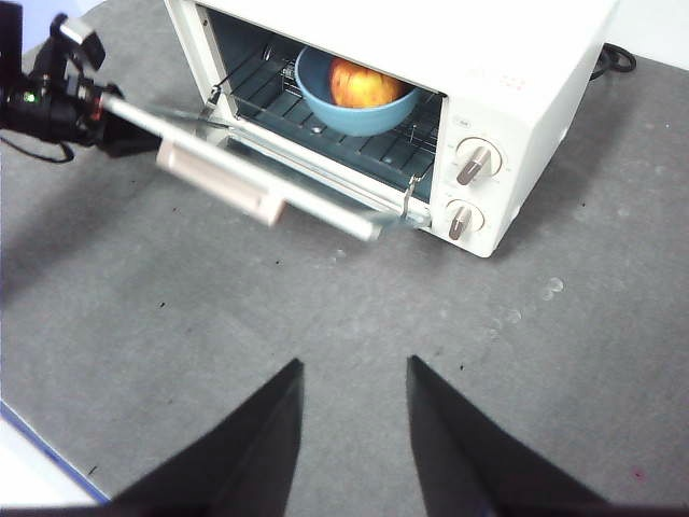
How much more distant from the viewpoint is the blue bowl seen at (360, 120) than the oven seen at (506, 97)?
8.5 centimetres
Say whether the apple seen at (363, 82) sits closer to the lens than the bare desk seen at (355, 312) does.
yes
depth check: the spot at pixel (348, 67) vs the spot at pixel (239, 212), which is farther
the spot at pixel (239, 212)
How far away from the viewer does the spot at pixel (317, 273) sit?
50.6 centimetres
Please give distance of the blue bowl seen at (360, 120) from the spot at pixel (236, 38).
16.9 centimetres
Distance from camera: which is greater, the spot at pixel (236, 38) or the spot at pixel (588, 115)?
the spot at pixel (588, 115)
